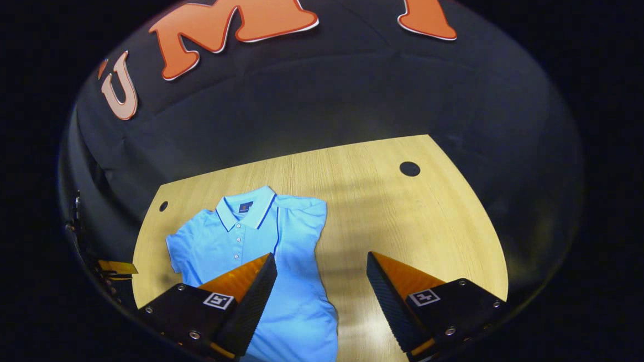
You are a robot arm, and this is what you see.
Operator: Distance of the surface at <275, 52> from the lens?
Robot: Approx. 22.3 centimetres
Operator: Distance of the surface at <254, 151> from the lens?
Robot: Approx. 48.2 centimetres
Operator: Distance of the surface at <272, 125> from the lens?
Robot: Approx. 40.0 centimetres
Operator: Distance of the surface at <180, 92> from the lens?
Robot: Approx. 24.9 centimetres
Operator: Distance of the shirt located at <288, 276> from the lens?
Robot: Approx. 26.0 centimetres
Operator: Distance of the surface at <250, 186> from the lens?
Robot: Approx. 45.5 centimetres
